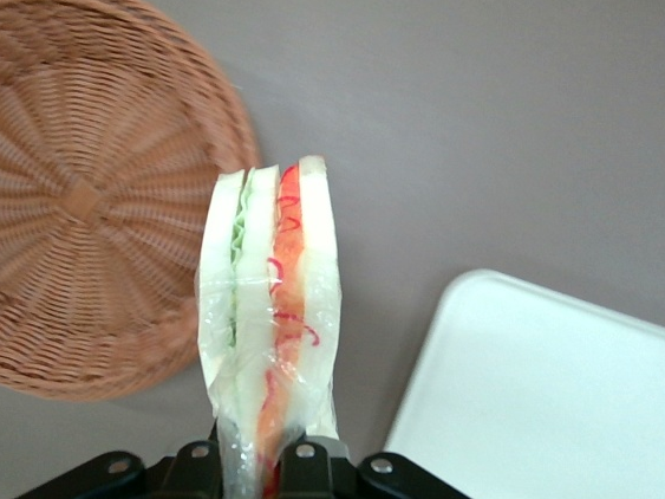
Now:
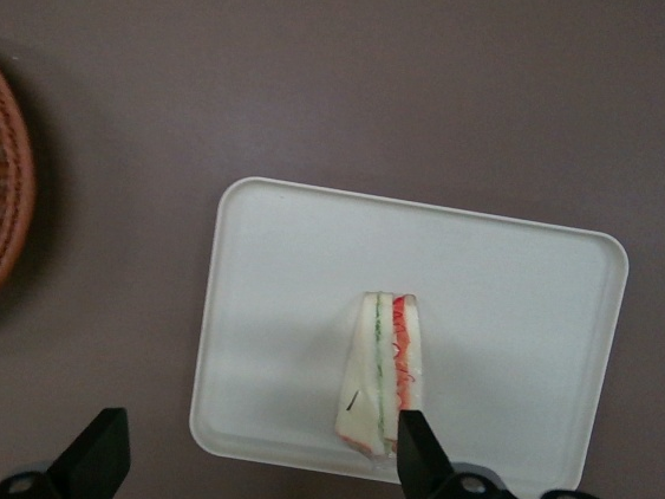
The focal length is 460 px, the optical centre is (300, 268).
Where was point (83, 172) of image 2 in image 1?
hidden
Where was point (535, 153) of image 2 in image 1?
out of view
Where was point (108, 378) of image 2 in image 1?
hidden
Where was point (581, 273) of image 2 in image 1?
out of view
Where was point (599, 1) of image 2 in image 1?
out of view
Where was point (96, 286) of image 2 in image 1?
hidden
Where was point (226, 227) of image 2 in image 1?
[442, 320]
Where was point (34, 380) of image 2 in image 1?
[189, 445]
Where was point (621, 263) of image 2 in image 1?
out of view
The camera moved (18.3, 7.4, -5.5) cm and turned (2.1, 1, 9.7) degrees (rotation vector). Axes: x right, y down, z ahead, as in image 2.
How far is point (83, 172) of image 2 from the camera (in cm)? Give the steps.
In image 1: hidden, so can't triangulate
Depth ≈ 42.3 cm
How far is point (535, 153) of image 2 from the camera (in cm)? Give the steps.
In image 1: out of view, so can't triangulate
Depth ≈ 41.7 cm
